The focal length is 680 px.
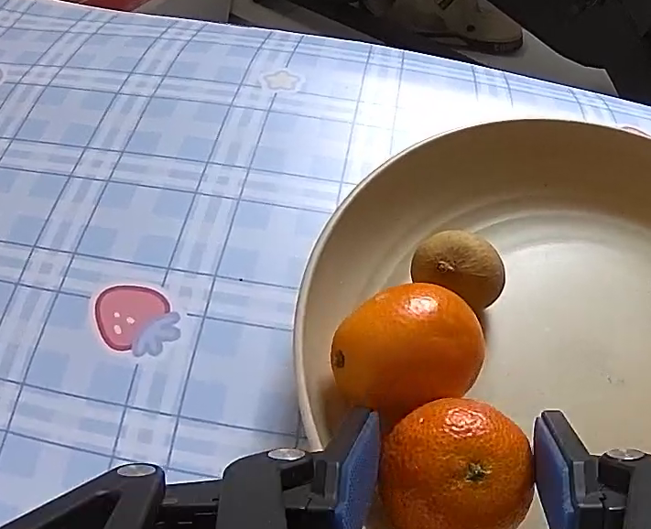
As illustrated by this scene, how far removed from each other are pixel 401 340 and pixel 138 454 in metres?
0.08

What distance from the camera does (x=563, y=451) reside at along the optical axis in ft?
0.38

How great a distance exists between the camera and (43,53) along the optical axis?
29.6cm

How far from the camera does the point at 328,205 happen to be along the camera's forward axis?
243 mm

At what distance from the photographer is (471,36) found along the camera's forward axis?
1124mm

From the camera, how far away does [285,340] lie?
0.681 ft

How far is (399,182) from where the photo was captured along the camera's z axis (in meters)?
0.22

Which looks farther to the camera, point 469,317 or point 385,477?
point 469,317

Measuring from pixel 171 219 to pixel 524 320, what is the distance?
0.408 feet

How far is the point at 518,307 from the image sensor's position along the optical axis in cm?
21.2

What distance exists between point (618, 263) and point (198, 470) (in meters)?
0.16

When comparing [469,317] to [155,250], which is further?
[155,250]

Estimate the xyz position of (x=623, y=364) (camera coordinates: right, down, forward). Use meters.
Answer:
(0.094, 0.032, 0.201)

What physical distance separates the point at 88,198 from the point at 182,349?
0.07 m

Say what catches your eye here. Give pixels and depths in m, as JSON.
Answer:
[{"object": "beige plate", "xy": [587, 174], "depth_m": 0.235}, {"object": "orange", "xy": [459, 476], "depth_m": 0.134}]

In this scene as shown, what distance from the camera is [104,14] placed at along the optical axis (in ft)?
1.09

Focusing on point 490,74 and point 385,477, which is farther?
point 490,74

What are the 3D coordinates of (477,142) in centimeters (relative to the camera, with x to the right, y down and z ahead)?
(5.2, -4.2, 23.0)
